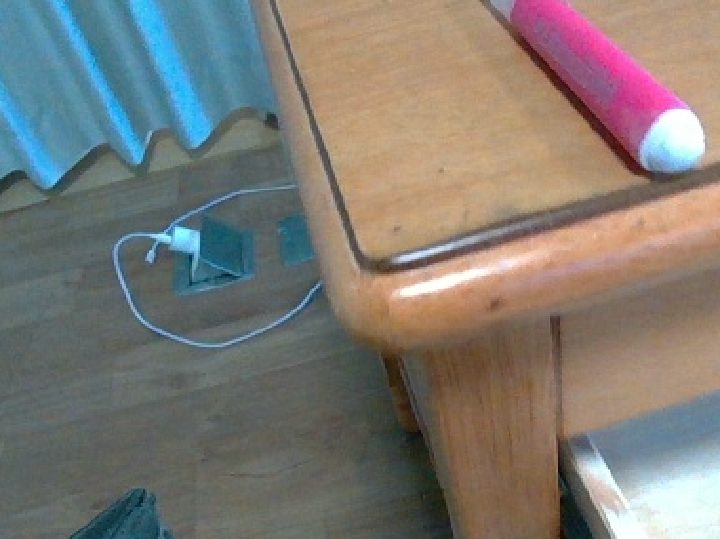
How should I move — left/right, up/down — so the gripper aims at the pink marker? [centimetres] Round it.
Needs 4cm right and 4cm up to point at the pink marker.
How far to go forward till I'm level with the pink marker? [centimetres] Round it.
Looks like 13cm.
